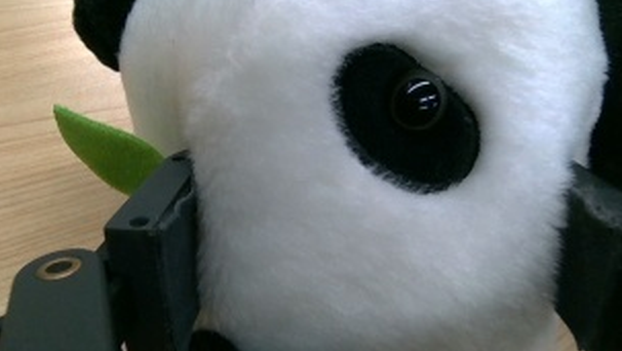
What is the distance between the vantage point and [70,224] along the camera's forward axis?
5.73 inches

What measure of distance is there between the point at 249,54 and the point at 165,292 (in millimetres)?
42

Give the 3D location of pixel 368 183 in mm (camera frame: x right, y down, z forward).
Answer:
(10, 1, 78)

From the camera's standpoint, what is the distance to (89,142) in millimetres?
115

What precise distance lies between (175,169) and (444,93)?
0.168 feet

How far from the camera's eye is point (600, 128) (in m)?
0.093

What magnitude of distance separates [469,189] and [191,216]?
0.162ft

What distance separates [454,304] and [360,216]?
0.075 feet

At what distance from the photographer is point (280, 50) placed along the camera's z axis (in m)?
0.076

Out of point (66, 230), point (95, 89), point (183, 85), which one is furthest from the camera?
point (95, 89)

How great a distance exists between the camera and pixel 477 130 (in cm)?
7.7

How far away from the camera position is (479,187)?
0.259 ft

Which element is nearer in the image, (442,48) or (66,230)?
(442,48)

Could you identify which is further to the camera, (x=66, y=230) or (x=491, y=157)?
(x=66, y=230)

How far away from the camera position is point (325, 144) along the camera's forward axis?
7.8 cm

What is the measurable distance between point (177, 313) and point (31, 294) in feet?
0.071

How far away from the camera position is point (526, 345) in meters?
0.075

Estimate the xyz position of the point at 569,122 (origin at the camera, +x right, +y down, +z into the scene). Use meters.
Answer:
(0.047, -0.010, 0.079)

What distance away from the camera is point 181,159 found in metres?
0.090

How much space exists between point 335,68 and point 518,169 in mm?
37

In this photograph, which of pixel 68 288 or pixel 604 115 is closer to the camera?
pixel 68 288

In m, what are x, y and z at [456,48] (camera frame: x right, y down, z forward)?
(0.025, -0.022, 0.075)

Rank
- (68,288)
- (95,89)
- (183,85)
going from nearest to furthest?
(68,288) → (183,85) → (95,89)
